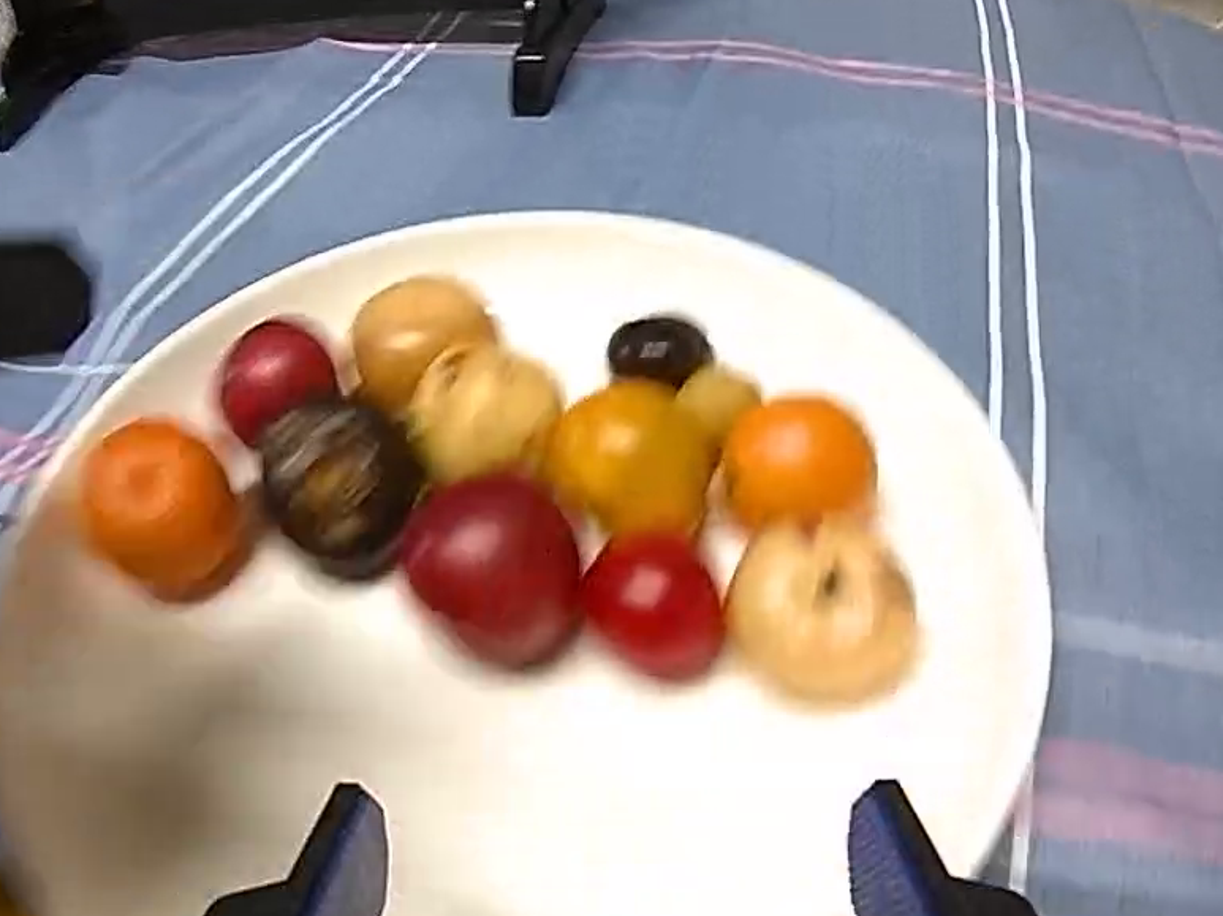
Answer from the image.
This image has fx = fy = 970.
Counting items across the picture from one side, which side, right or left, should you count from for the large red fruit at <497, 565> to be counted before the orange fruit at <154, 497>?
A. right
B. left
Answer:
A
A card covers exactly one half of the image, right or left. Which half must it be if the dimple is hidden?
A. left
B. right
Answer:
B
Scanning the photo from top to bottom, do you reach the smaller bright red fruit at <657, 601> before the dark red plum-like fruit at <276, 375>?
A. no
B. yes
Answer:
A
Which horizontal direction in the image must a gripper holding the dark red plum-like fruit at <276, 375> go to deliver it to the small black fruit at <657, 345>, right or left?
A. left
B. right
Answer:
B
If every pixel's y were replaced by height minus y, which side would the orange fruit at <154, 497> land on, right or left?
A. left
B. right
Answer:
A
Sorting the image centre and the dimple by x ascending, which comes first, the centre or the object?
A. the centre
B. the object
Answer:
A
